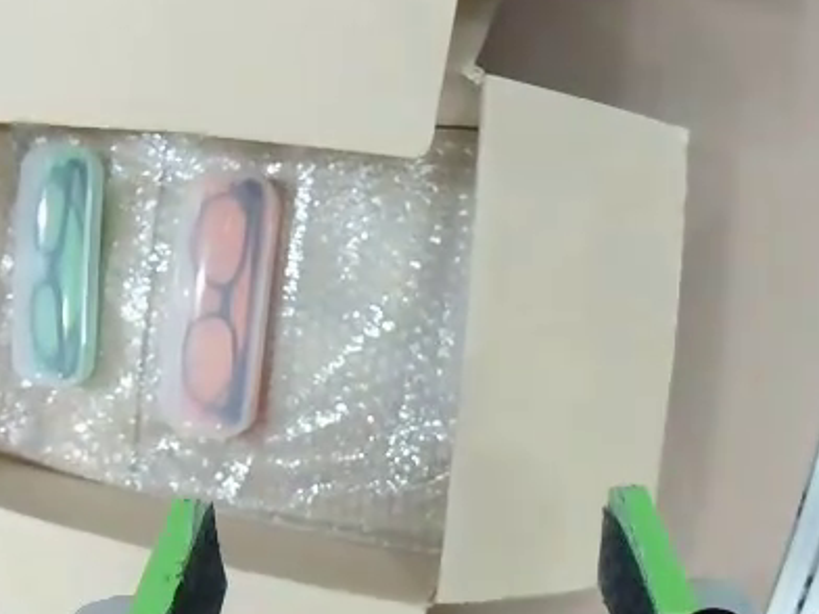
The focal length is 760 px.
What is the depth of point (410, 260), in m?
0.445
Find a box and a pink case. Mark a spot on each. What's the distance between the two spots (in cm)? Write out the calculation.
Box: at (161, 21), depth ≈ 38.7 cm
Pink case: at (226, 245), depth ≈ 47.4 cm
Offset across the image ≈ 12.1 cm
Depth offset = 47.4 − 38.7 = 8.7 cm
Straight-line distance = √(offset across the image² + depth offset²) = √(12.1² + 8.7²) = 14.9 cm
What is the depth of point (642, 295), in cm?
37.1
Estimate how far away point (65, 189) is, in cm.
46.2
